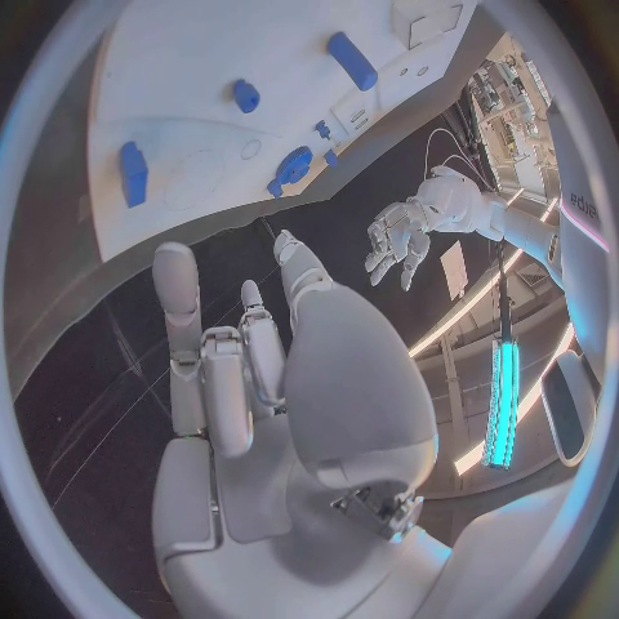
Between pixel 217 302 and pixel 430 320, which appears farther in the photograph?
pixel 430 320

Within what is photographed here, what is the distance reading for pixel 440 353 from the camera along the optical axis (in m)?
2.260

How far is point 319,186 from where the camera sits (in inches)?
18.79

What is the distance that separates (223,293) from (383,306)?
0.979m

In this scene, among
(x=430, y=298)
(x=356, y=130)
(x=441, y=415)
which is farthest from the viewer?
(x=441, y=415)

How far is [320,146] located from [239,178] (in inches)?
5.89

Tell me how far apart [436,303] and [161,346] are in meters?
1.612

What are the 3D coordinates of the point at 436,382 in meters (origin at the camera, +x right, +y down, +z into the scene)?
(2.112, 0.941, 2.198)

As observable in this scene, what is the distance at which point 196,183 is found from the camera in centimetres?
13.0

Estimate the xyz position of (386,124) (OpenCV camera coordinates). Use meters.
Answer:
(0.189, -0.337, 0.286)

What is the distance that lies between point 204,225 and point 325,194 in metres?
0.558

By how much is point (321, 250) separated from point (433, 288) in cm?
82.8

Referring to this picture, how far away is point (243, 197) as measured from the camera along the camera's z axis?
0.226 m

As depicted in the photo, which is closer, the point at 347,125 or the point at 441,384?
the point at 347,125

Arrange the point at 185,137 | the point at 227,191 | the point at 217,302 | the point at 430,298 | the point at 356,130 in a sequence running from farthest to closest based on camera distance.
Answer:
1. the point at 430,298
2. the point at 217,302
3. the point at 356,130
4. the point at 227,191
5. the point at 185,137

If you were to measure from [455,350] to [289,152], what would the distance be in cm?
331.1

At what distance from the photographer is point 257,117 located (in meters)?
0.111

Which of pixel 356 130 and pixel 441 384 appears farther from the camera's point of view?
pixel 441 384

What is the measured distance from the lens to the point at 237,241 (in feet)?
2.810

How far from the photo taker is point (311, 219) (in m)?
0.978

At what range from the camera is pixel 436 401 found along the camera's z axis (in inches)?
83.34

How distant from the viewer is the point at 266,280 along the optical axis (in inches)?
37.12

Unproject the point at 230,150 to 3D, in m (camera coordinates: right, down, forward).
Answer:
(-0.067, -0.116, 0.126)
